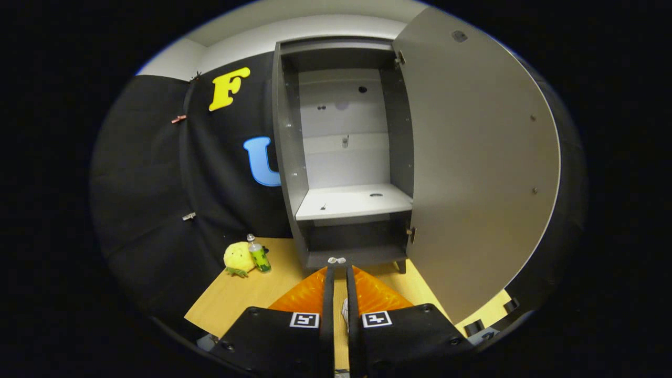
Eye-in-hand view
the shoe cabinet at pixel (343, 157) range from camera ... 66.4 cm
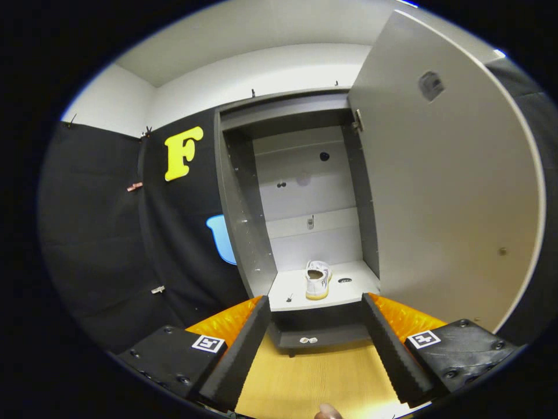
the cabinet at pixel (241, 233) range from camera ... 47.3 cm
